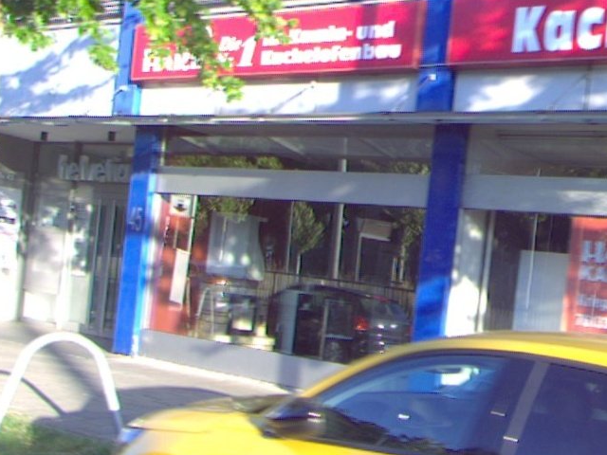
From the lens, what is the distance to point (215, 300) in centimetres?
1395

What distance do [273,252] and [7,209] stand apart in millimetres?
5302

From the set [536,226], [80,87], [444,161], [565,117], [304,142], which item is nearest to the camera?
[565,117]

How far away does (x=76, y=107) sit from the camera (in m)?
14.3

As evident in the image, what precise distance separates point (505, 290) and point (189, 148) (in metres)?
5.42

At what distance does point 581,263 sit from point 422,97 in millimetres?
2397

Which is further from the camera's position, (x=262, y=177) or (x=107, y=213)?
(x=107, y=213)

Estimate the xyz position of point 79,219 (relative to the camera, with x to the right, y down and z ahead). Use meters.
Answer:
(-3.64, -0.08, 17.15)

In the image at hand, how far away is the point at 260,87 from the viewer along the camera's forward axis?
11793 millimetres

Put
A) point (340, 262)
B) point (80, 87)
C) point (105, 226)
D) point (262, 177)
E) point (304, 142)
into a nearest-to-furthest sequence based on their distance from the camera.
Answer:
1. point (262, 177)
2. point (304, 142)
3. point (80, 87)
4. point (105, 226)
5. point (340, 262)

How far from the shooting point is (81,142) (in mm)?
17095

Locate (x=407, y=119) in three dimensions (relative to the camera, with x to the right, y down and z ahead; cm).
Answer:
(102, -100, 916)

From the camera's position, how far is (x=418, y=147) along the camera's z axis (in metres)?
12.4

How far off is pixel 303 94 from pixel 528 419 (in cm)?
848

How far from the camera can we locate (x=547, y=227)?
11086mm

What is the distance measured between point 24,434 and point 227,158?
7.28 m

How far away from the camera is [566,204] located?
9.02 meters

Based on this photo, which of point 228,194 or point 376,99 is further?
point 228,194

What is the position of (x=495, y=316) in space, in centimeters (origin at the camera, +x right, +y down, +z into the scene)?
(215, 95, 1037)

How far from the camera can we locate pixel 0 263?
17.7 metres

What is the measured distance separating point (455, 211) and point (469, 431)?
673 centimetres

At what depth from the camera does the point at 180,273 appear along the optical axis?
548 inches

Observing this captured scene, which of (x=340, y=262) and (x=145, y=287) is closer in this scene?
(x=145, y=287)
